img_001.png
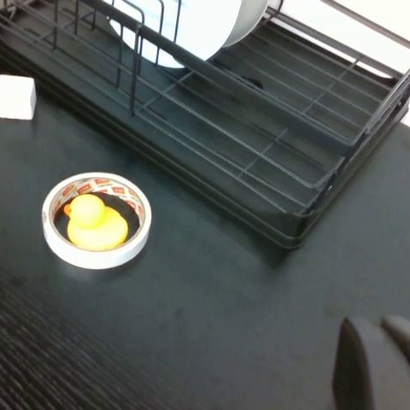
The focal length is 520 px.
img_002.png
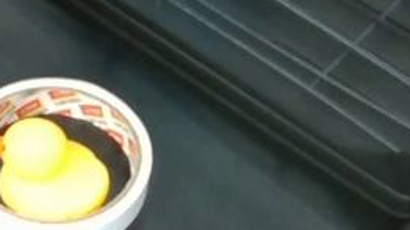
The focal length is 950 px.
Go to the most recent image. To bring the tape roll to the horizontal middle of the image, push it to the right.
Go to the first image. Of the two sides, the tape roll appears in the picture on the left.
